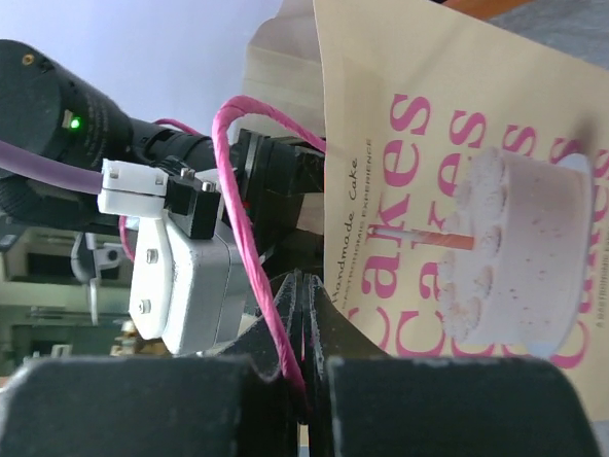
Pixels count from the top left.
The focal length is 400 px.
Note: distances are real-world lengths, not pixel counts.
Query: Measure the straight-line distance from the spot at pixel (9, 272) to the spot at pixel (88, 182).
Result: roughly 423.3 cm
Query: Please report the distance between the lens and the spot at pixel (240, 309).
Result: roughly 14.6 cm
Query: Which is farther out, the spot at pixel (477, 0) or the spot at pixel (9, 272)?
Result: the spot at pixel (9, 272)
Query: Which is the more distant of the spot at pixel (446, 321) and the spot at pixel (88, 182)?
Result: the spot at pixel (446, 321)
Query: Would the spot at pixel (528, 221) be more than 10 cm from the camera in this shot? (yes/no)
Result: yes
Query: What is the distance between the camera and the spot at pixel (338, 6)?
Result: roughly 13.6 cm
